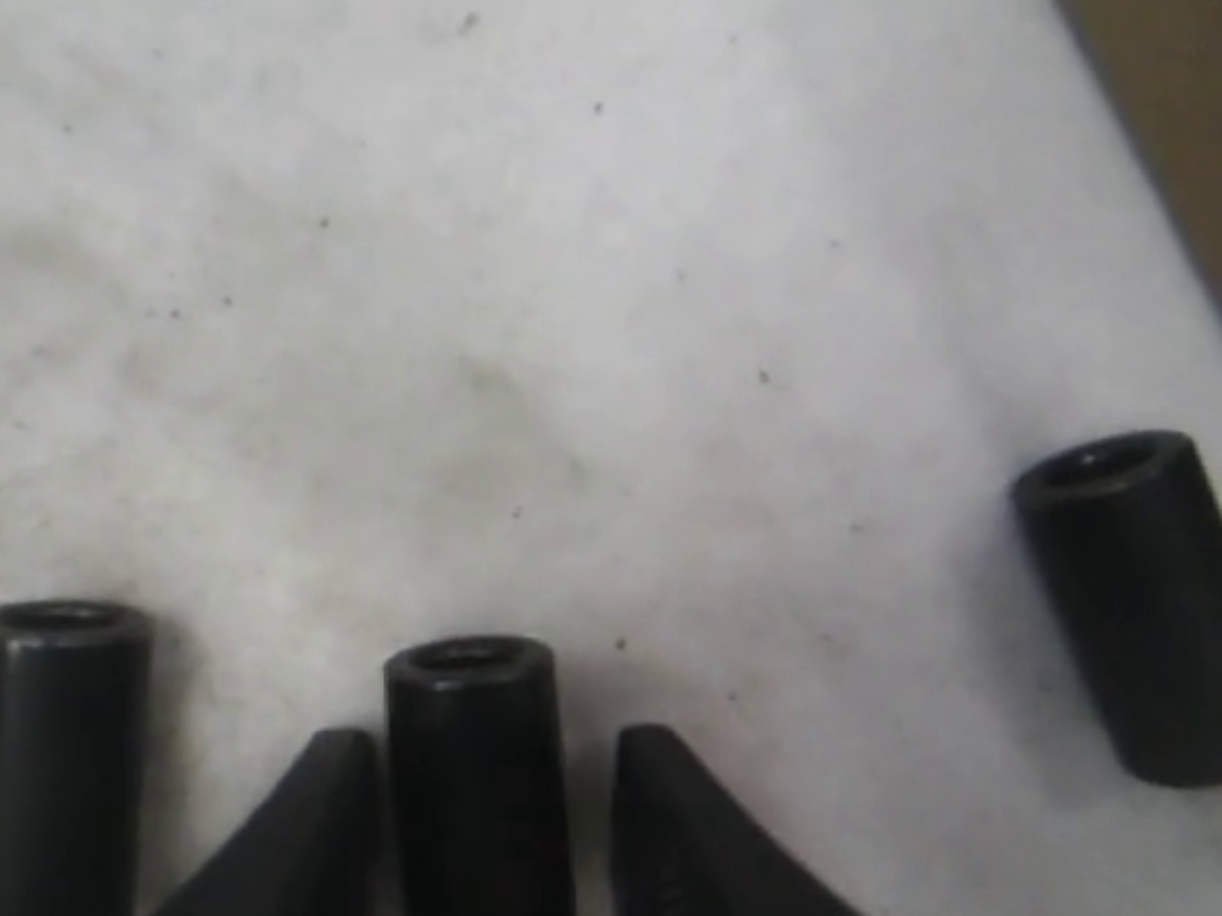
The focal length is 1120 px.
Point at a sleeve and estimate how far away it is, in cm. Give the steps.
Position in the image: (478, 869)
Edge pixels: (397, 832), (568, 817)
Span in pixels = √((568 - 397)² + (832 - 817)²) = 172 px
True span ≈ 1.7 cm
Distance = focal length · true span / span in pixels = 1120 · 1.7 / 172 = 11.1 cm
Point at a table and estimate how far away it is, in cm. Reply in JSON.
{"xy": [453, 275], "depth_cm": 11.9}
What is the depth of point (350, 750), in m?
0.106
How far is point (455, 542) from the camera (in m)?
0.122
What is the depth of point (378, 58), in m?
0.117
